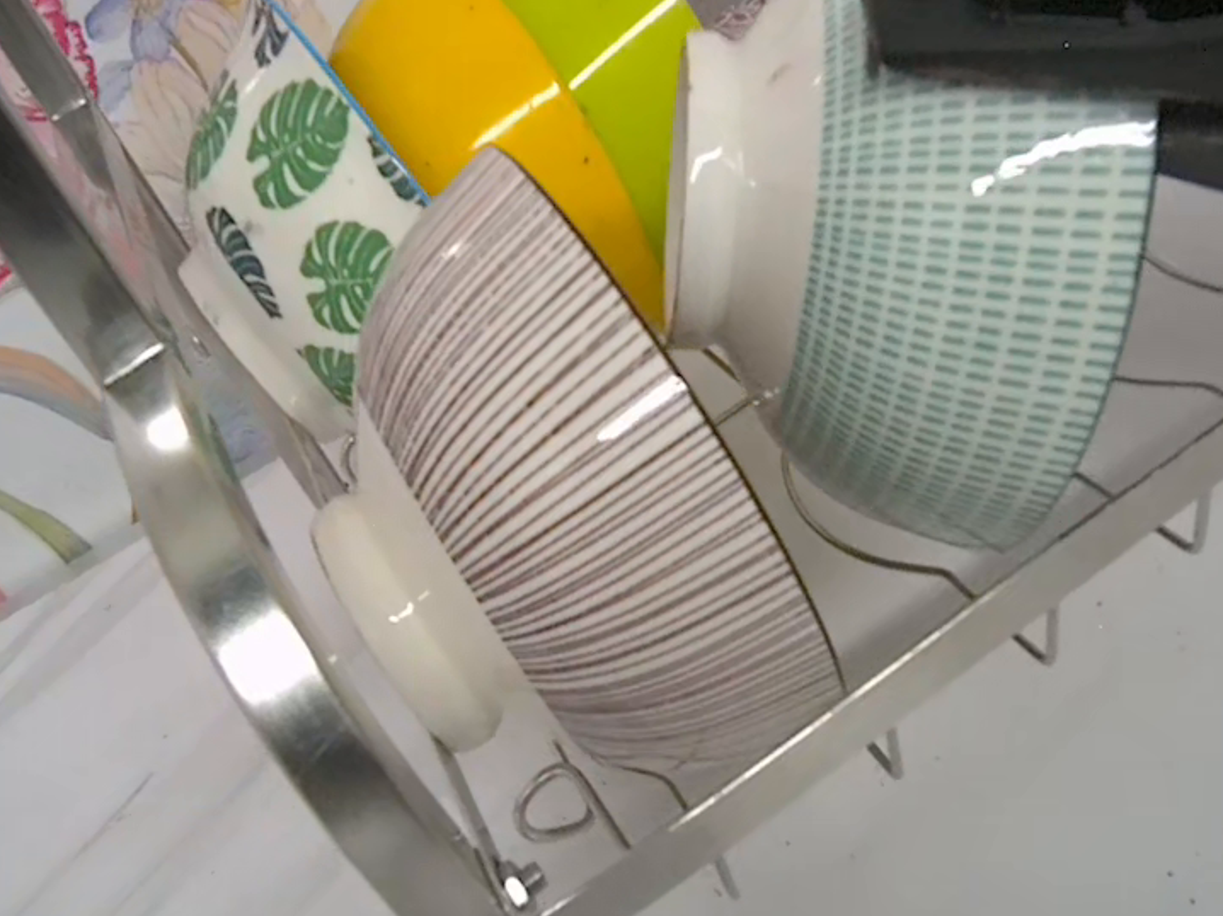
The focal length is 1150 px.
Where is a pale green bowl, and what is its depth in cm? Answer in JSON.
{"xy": [942, 273], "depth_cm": 15.9}
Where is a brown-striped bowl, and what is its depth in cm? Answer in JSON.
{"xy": [576, 503], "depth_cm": 16.1}
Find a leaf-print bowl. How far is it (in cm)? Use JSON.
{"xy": [295, 213], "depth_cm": 24.7}
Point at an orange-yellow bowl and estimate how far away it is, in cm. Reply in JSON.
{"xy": [465, 77], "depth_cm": 25.4}
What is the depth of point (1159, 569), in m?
0.272
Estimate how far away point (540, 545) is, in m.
0.164
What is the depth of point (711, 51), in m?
0.187
